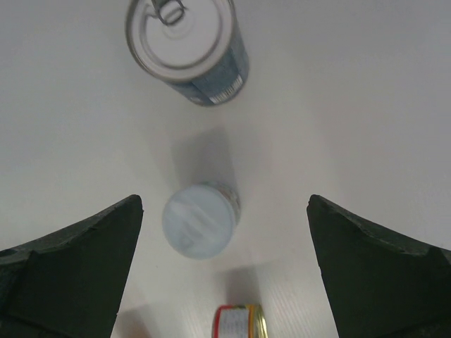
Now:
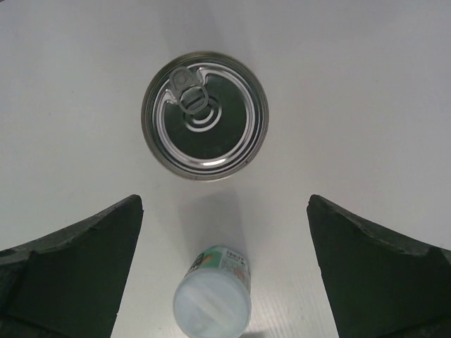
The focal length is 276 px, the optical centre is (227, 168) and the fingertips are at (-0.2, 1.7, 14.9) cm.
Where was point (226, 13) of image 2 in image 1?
out of view
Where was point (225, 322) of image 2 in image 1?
[210, 235]
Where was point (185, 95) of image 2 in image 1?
[164, 8]
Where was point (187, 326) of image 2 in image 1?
[176, 243]
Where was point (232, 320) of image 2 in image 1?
[217, 232]
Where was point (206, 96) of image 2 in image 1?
[181, 8]
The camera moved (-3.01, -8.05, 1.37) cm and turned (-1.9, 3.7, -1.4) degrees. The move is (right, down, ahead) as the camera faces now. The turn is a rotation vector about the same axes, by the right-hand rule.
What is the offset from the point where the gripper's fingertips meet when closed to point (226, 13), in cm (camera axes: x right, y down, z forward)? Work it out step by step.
In image 1: out of view, so can't triangulate
Depth by eye ≈ 28.4 cm
Right of the camera ≈ -0.1 cm
Down from the camera ≈ -16.1 cm
From the fingertips = (right, down, depth) − fingertips = (-0.1, -16.1, 28.4) − (-0.2, 1.7, 14.9) = (0.1, -17.8, 13.5) cm
Between the fingers? no
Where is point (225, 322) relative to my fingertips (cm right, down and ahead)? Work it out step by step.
In image 1: (210, 235)
Lens distortion: small
With the camera's turn undone = (210, 235) rotated by (1.9, -3.7, 1.4) degrees = (191, 225)
Disparity in y = 225 − 322 = -97 px
Pixels from centre = 225 − 168 = 57 px
Depth = (focal length × move down − pixels from centre × move ahead) / disparity = (276 × (-8.05) − 57 × 1.37) / (-97) = (-2221.8 − 78.09) / (-97) = -2299.89 / (-97) = 23.7 cm
Right of the camera = (x − centre x) × depth / focal length = (225 − 227) × 23.7 / 276 = -0.2 cm
Down from the camera = (y − centre y) × depth / focal length = (322 − 168) × 23.7 / 276 = 13.2 cm
From the fingertips = (right, down, depth) − fingertips = (-0.2, 13.2, 23.7) − (-0.2, 1.7, 14.9) = (0.0, 11.5, 8.8) cm
Between the fingers? no
